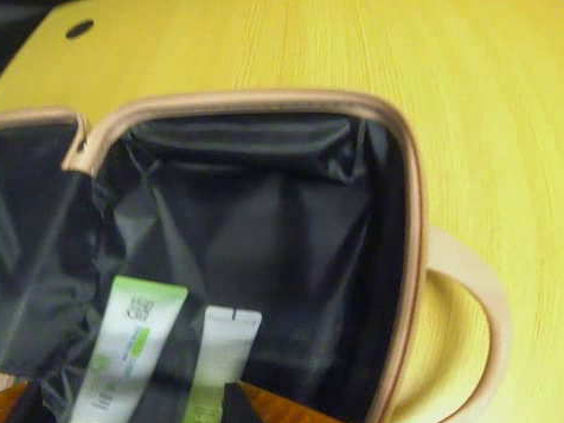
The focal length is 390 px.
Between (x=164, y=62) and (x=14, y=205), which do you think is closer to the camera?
(x=14, y=205)

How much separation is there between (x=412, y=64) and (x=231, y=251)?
282 mm

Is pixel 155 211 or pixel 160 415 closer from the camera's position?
pixel 160 415

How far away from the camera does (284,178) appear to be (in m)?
0.287

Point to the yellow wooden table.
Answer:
[521, 146]

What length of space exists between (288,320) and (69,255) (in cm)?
15.8

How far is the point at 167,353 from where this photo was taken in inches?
9.46

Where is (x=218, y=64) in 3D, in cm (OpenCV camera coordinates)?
(-5.8, -18.5, 39.2)

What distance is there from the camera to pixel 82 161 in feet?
0.810

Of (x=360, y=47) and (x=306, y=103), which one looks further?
(x=360, y=47)

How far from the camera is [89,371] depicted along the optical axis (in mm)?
211

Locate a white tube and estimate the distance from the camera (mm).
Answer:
(119, 369), 219 mm

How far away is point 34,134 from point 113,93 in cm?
14.7

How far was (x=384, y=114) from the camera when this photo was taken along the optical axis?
22.7cm

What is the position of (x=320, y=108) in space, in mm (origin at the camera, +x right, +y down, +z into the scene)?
(30, -75, 244)

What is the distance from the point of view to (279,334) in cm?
24.3

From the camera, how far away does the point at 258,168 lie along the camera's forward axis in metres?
0.285

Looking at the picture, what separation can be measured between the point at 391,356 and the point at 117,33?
1.771 ft

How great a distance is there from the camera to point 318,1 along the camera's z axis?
1.359ft

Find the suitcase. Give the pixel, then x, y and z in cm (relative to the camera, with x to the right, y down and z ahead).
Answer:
(414, 264), at (7.2, 2.9, 18.9)
